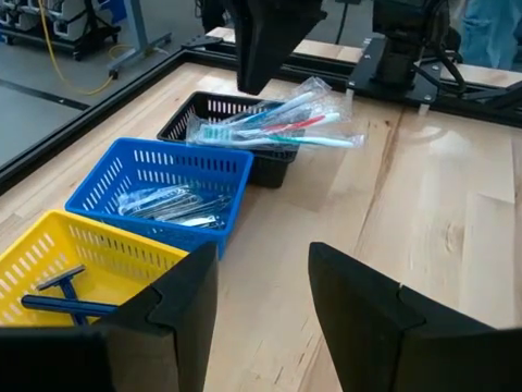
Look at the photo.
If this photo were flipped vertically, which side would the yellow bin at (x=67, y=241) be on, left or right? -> Left.
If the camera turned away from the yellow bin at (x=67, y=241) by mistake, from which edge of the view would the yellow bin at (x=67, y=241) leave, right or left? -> Left.
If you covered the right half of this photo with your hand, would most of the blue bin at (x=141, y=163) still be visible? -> Yes.
